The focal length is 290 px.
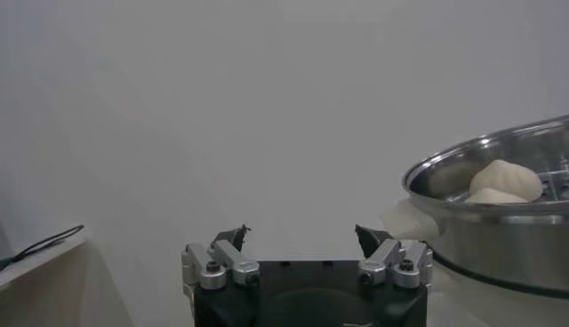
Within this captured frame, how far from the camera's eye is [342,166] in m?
0.586

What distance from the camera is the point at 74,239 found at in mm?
630

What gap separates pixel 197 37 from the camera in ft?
1.797

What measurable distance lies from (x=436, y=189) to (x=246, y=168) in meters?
0.348

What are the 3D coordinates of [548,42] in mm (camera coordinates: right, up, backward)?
(480, 224, -531)

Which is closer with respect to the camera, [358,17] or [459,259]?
[459,259]

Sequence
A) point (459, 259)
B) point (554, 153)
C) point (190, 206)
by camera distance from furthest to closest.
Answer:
point (190, 206) > point (554, 153) > point (459, 259)

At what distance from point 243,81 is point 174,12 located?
0.177 metres

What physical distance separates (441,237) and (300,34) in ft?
1.390

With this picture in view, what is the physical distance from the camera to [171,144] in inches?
23.20

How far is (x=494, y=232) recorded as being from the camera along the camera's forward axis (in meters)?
0.230

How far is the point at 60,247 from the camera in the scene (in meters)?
0.604

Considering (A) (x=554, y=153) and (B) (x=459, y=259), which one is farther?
(A) (x=554, y=153)

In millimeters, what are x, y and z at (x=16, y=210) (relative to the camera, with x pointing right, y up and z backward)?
(-590, -99, -633)

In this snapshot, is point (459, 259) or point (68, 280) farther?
point (68, 280)

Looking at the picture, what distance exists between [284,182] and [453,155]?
0.308 metres

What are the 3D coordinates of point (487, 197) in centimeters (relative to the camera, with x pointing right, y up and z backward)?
(20.7, -3.4, -29.7)

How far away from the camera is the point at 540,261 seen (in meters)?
0.214

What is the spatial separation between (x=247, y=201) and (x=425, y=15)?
488mm

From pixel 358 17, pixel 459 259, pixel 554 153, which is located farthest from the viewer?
pixel 358 17

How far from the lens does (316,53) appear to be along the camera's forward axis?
1.789ft

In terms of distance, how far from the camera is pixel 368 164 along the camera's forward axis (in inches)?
23.01

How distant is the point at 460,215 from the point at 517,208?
4.5cm
